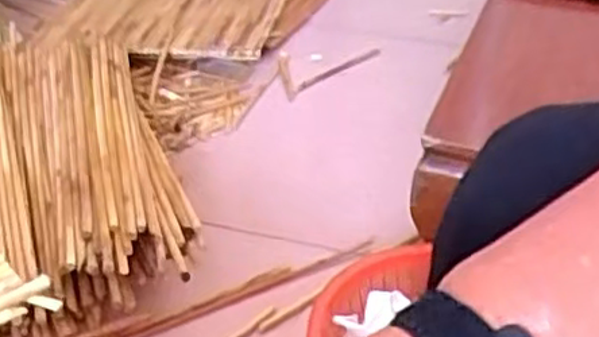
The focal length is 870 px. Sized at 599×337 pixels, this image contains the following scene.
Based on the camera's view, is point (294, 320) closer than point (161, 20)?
Yes

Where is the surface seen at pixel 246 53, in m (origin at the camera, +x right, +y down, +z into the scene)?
(-0.085, -0.185, 1.390)

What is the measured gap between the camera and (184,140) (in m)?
1.202

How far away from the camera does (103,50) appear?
48.92 inches

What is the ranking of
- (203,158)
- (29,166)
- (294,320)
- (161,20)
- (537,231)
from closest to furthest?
1. (537,231)
2. (294,320)
3. (29,166)
4. (203,158)
5. (161,20)

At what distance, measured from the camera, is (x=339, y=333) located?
2.692 ft

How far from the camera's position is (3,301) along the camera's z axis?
0.466 m

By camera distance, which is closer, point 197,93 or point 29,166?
point 29,166

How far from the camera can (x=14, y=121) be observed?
1078 millimetres

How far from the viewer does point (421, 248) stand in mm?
873

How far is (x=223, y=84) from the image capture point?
1.318m

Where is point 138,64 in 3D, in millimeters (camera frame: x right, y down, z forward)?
(-247, -160, 1331)

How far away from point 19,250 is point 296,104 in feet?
1.835

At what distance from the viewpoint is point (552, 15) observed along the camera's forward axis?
3.708 ft

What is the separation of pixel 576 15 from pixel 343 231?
0.438 metres

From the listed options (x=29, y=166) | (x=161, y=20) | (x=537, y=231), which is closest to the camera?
(x=537, y=231)

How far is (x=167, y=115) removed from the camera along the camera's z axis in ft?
4.046

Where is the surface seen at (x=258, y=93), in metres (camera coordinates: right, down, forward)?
(-0.062, -0.112, 1.298)

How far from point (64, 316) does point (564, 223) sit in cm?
68.5

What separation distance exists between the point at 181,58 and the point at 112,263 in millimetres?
582

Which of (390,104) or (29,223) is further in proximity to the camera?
(390,104)

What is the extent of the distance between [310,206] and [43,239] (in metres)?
0.453

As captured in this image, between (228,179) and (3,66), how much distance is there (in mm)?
351
